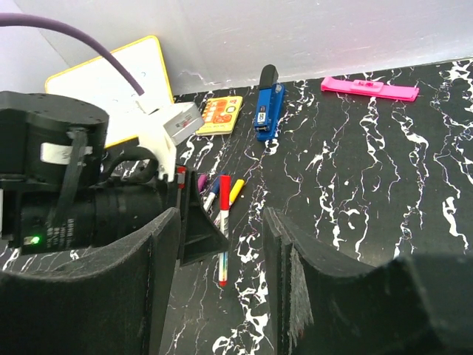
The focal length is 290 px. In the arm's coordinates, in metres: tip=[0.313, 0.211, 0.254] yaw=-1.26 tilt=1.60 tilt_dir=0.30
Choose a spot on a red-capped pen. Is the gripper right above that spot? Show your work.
Red-capped pen: pixel (224, 222)
Where the gripper would land: (304, 328)
Error right in the image ≈ -0.062 m
Error up in the image ≈ 0.103 m
Image right, in the arm's axes = (cos(yaw), sin(yaw)) = (cos(-1.26), sin(-1.26)) = (0.306, -0.952)
Image up, in the arm's axes = (-sin(yaw), cos(yaw)) = (0.952, 0.306)
Move = error right * image right + error up * image up = -0.062 * (0.306, -0.952) + 0.103 * (0.952, 0.306) = (0.079, 0.091) m
New position = tip + move = (0.313, 0.211) + (0.079, 0.091) = (0.392, 0.302) m
Length of the move = sqrt(0.079^2 + 0.091^2) = 0.121 m
Lined up (within 0.02 m)? 0.121 >= 0.02, so no
